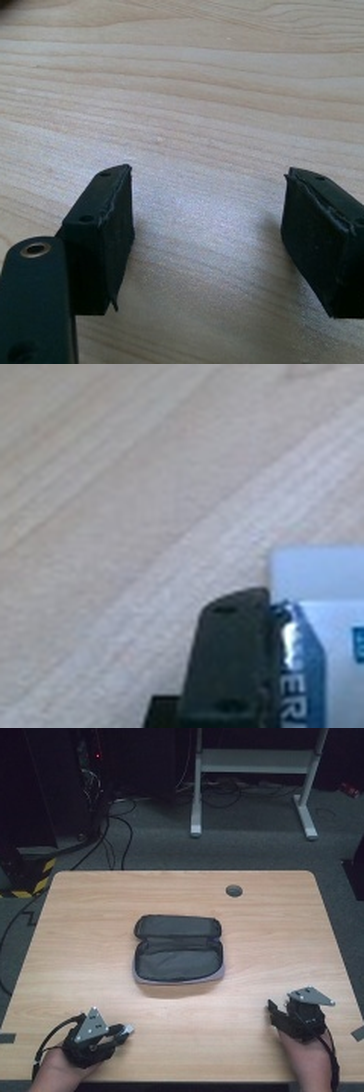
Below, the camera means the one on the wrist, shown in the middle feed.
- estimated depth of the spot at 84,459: 0.142 m
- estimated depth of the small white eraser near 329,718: 0.090 m
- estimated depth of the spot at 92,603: 0.126 m
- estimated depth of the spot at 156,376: 0.153 m
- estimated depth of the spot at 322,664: 0.093 m
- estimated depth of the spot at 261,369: 0.152 m
